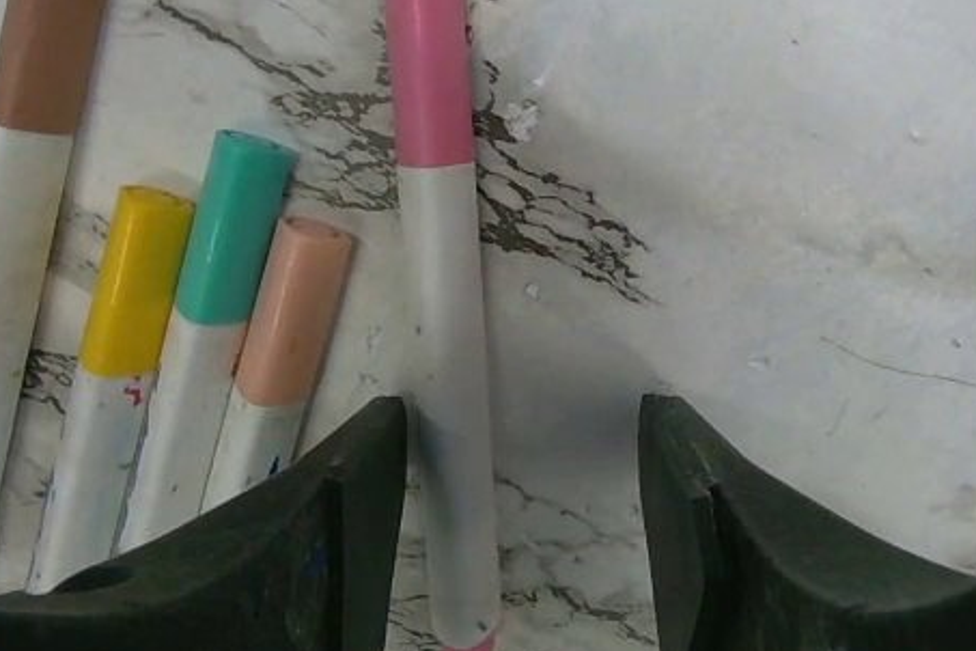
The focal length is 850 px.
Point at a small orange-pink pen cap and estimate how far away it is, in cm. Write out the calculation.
Location: (311, 253)
Endpoints: (269, 405), (320, 223)
Apparent size = sqrt((320 - 269)**2 + (405 - 223)**2) = 189 px
True size ~ 3.2 cm
Distance from the camera = focal length * true size / apparent size = 850 * 3.2 / 189 = 14.4 cm
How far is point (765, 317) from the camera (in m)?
0.151
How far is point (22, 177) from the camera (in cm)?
13.2
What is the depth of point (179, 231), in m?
0.138
